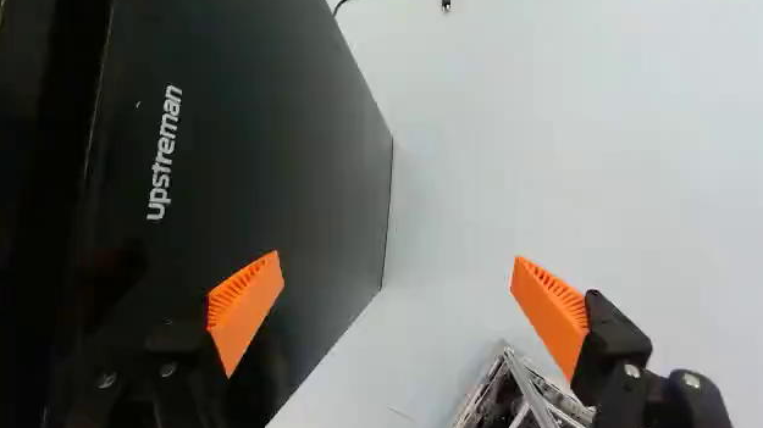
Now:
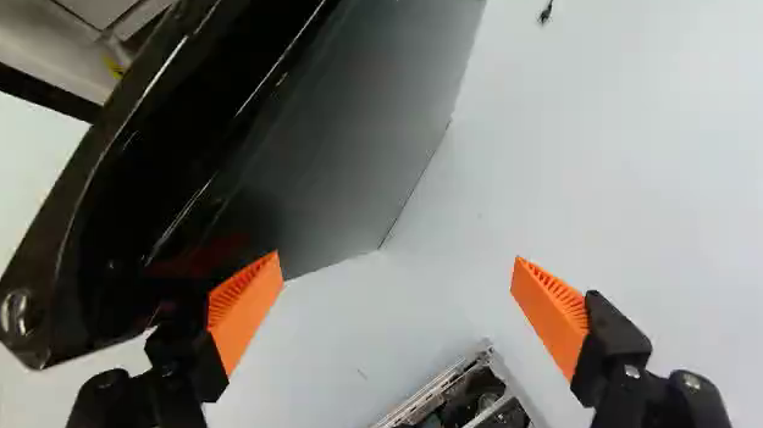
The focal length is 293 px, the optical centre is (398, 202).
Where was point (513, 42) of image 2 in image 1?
[425, 40]
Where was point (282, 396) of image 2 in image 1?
out of view
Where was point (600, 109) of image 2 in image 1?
[532, 73]
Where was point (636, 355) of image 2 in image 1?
on the gripper
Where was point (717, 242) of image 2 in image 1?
[696, 160]
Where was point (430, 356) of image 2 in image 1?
[456, 374]
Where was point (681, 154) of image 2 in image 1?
[629, 86]
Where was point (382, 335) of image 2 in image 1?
[404, 370]
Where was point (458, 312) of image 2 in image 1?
[467, 322]
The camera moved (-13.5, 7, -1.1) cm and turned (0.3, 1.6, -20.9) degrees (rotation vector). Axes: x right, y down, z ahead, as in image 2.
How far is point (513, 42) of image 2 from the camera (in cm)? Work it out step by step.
Match in image 1: (425, 40)
Lens distortion: small
With the camera's turn undone = (425, 40) rotated by (-0.3, -1.6, 20.9) degrees = (472, 61)
Shift in x = 472 - 513 = -41 px
Pixels from centre = 472 - 398 = 74 px
Depth = (focal length × move right - pixels from centre × move ahead) / shift = (293 × (-13.5) - 74 × (-1.1)) / (-41) = (-3955.5 - (-81.4)) / (-41) = -3874.1 / (-41) = 94.5 cm
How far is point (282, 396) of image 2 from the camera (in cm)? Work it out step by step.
Match in image 1: out of view, so can't triangulate
Estimated depth ≈ 83.3 cm
